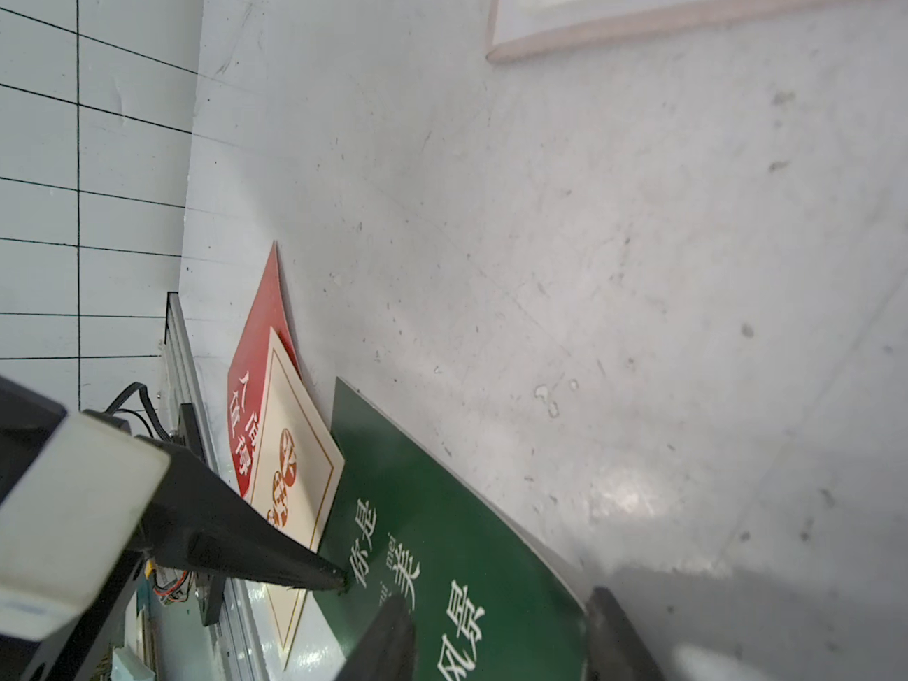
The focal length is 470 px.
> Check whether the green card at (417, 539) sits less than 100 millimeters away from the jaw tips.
Yes
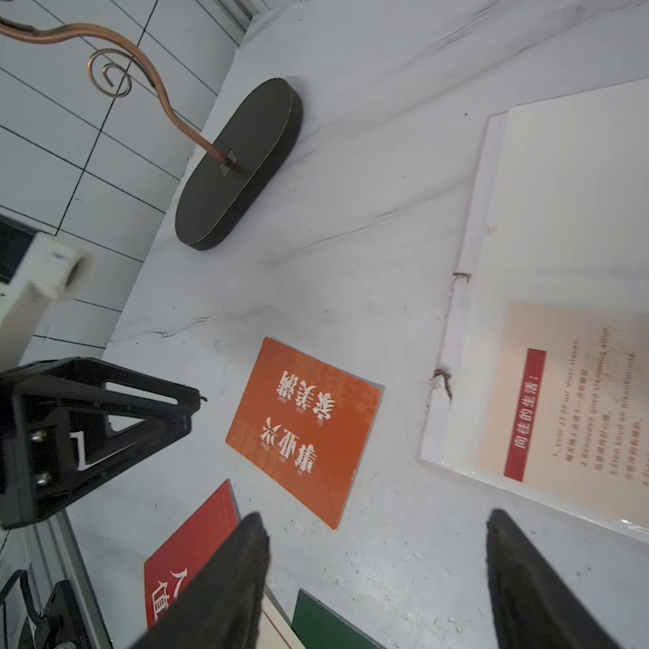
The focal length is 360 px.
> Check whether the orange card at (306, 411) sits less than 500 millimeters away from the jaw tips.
Yes
